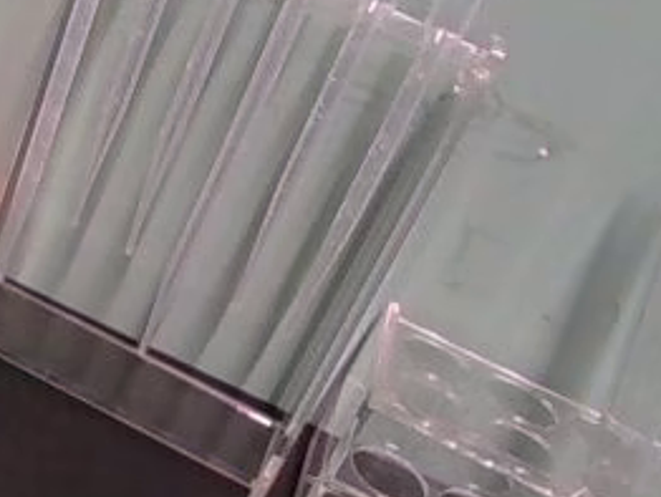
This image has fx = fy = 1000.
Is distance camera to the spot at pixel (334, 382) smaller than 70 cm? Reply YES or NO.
YES
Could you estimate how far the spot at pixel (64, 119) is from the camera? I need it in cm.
Maybe 40.5 cm.
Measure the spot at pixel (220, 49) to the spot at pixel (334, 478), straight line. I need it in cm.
Close to 16.8 cm.
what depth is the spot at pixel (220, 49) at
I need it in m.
0.388 m, roughly.
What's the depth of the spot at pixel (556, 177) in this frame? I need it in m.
Roughly 0.396 m from the viewpoint.
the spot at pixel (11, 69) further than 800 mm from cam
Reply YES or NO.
NO
